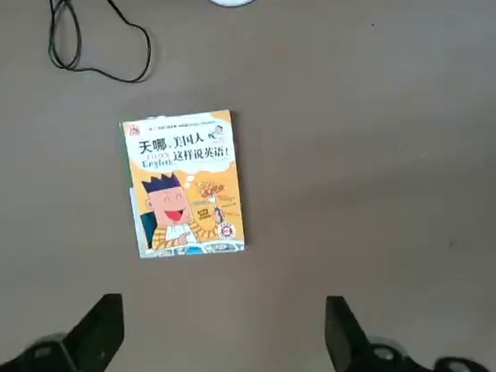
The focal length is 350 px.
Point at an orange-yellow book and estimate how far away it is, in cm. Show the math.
Position in the image: (187, 184)
Endpoints: (176, 117), (193, 254)
Apparent span = √((193 - 176)² + (254 - 117)²) = 138 px
Real span ≈ 23.5 cm
Distance = focal length · real span / apparent span = 350 · 23.5 / 138 = 59.6 cm
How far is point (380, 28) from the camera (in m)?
0.546
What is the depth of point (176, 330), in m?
0.660
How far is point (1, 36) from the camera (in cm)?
56.1
